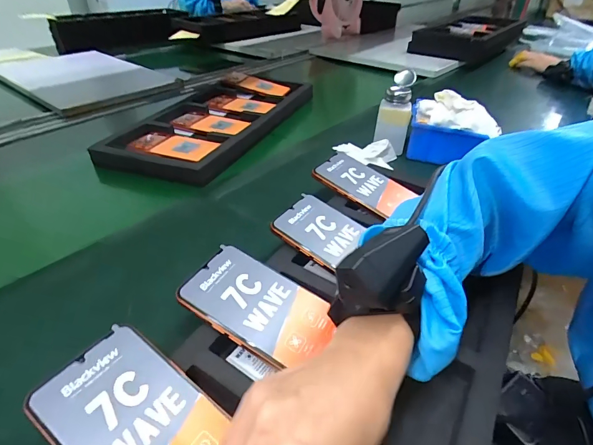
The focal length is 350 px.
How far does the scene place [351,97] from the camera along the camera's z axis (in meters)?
1.204

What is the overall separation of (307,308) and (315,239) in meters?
0.081

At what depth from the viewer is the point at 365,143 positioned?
0.593 metres

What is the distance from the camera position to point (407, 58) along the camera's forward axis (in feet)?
3.193

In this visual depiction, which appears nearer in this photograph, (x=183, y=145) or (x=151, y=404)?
(x=151, y=404)

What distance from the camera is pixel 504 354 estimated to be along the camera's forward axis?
27.8 centimetres

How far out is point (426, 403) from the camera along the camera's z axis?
0.269m

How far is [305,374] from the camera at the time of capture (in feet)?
0.704

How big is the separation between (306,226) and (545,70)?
0.946 metres

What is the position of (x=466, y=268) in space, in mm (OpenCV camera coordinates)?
(134, 36, 277)

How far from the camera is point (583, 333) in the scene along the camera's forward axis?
30.4 centimetres

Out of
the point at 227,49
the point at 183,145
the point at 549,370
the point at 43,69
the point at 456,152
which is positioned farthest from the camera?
the point at 227,49

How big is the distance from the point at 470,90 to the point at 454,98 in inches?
25.71

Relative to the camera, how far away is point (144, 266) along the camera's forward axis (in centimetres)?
37.8

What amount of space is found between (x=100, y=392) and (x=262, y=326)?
0.388 ft

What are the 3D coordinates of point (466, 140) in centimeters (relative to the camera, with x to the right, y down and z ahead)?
(24.9, -12.0, 51.2)

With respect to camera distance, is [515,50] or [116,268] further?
[515,50]

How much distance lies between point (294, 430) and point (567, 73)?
3.523 ft

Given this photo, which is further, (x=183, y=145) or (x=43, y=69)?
(x=43, y=69)

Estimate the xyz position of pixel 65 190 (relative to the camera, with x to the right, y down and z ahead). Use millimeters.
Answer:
(-427, -59, 657)

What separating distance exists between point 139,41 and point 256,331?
115.2cm

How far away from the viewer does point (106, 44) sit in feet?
3.725

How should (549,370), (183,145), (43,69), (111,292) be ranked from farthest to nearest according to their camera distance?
(43,69) > (549,370) > (183,145) > (111,292)
